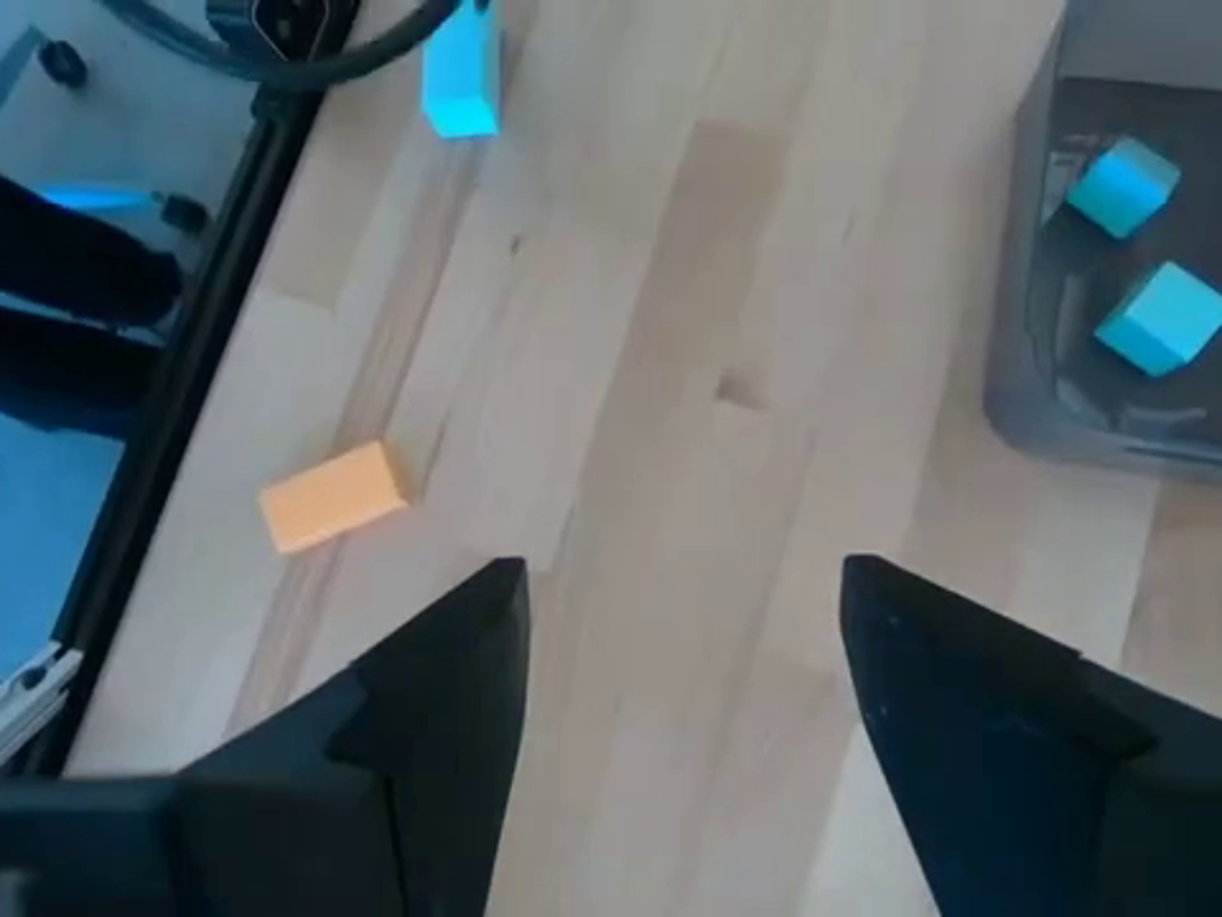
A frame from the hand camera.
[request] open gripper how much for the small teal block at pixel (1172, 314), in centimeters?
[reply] Roughly 3.5 centimeters.
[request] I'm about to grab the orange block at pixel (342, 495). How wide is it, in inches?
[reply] 1.2 inches wide.
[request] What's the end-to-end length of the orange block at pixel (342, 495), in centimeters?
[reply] I'd guess 6.4 centimeters.
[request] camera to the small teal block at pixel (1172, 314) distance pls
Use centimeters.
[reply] Looks like 32.4 centimeters.
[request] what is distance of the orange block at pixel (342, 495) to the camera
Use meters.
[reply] I'd say 0.371 meters.
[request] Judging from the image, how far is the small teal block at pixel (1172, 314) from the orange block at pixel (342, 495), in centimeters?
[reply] About 35.5 centimeters, straight-line.
